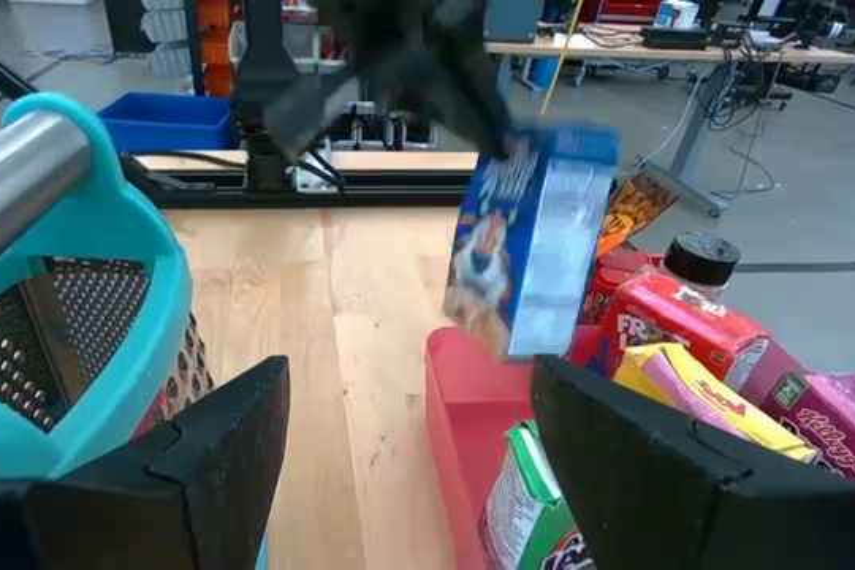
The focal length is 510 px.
From the current fingertip position, the blue carton at pixel 537,195 is reached by moving 7.2 cm right, 1.2 cm up and 14.2 cm forward.
The vertical component of the red tray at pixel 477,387's offset from the gripper axis, in the wrist image, is 14.5 cm down.
Lining my fingers up with the red tray takes a sideways move of 7.6 cm right.
